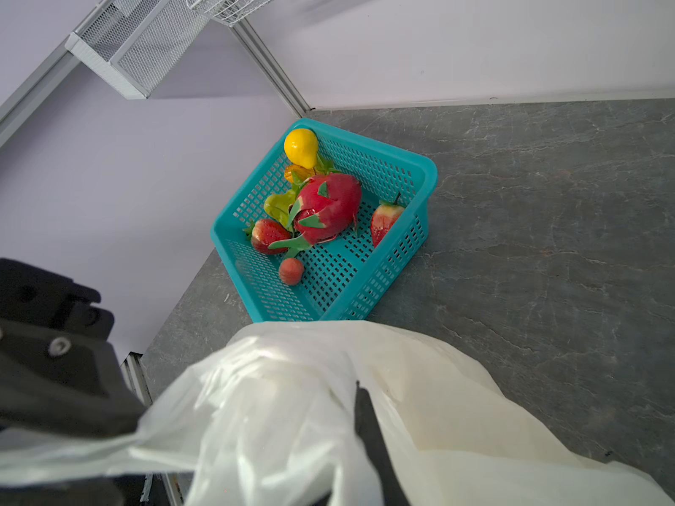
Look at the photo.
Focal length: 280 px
From where the picture was taken, the yellow fruit at <299, 146> is about 19 inches away.
In this image, the depth of the small reddish ball at <291, 271> is roughly 18 inches.
Along the camera's viewing axis, the teal basket at <426, 175> is 12 inches out.
The camera sees the spot at <635, 163> at a depth of 11 inches.
Seen from the camera, the spot at <574, 354> lies at a depth of 10 inches.
From the yellow fruit at <299, 146> to the pink dragon fruit at <330, 205> it is 5 inches.
The camera is separated from the pink dragon fruit at <330, 205> by 16 inches.
Of the spot at <604, 25> and the spot at <171, 368>, nearest the camera position is the spot at <604, 25>.
